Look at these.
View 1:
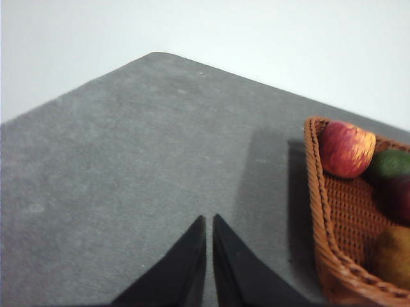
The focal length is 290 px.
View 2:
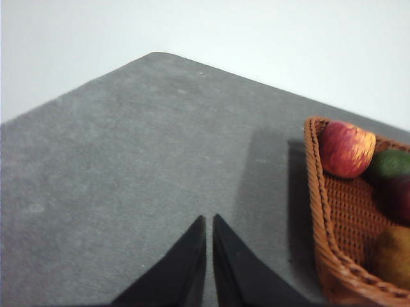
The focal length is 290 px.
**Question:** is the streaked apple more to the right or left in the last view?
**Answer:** right

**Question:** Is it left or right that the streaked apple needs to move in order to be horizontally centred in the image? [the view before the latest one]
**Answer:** left

